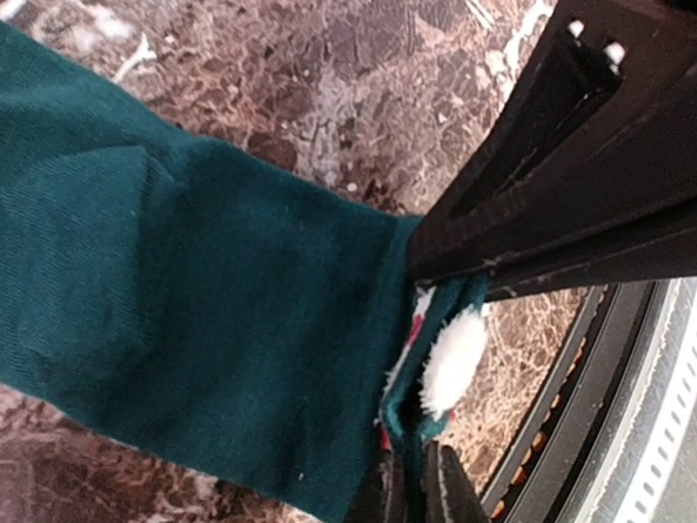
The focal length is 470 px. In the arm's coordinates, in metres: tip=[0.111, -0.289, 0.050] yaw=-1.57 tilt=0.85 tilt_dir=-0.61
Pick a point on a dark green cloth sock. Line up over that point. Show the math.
Dark green cloth sock: at (154, 296)
Where the gripper would land: (358, 439)
Error right in the picture ≈ -0.050 m
Error up in the picture ≈ 0.035 m
Picture right, in the arm's axes = (cos(yaw), sin(yaw)) = (cos(-1.57), sin(-1.57)) = (0.001, -1.000)
Picture up, in the arm's axes = (-sin(yaw), cos(yaw)) = (1.000, 0.001)
Move = error right × picture right + error up × picture up = -0.050 × (0.001, -1.000) + 0.035 × (1.000, 0.001) = (0.035, 0.050) m
Goal = tip + move = (0.111, -0.289) + (0.035, 0.050) = (0.146, -0.239) m
Length of the move = √(0.035² + 0.050²) = 0.061 m
Already lined up (within 0.02 m)? 0.061 ≥ 0.02, so no
